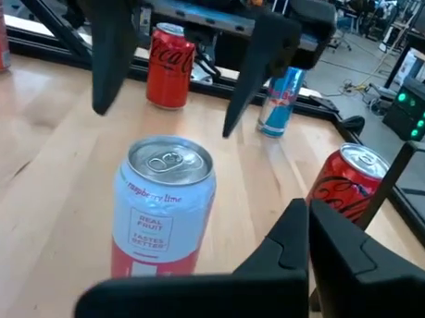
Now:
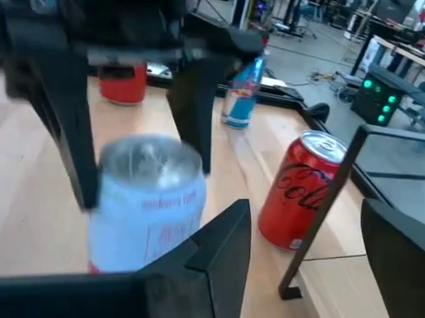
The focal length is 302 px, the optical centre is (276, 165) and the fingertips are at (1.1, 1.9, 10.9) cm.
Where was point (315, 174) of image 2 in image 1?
[353, 187]
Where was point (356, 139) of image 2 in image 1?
[400, 155]
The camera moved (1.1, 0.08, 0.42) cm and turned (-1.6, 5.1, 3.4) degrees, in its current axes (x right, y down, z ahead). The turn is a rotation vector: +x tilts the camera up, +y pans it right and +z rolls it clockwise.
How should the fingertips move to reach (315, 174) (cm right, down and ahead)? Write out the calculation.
In image 1: (353, 187)
Lens distortion: small
Corrected for the turn = (353, 187) rotated by (1.6, -5.1, -3.4) degrees = (326, 174)
Shift in x = 326 - 315 = 11 px
Pixels from centre = 326 - 276 = 50 px
Depth = (focal length * move right - pixels from centre * move ahead) / shift = (302 * 1.1 - 50 * 0.42) / 11 = (332.2 - 21) / 11 = 311.2 / 11 = 28.3 cm
Right of the camera = (x - centre x) * depth / focal length = (315 - 276) * 28.3 / 302 = 3.7 cm
Down from the camera = (y - centre y) * depth / focal length = (174 - 165) * 28.3 / 302 = 0.8 cm
Offset = (right, down, depth) - fingertips = (3.7, 0.8, 28.3) - (1.1, 1.9, 10.9) = (2.6, -1.1, 17.4) cm
Between the fingers? no
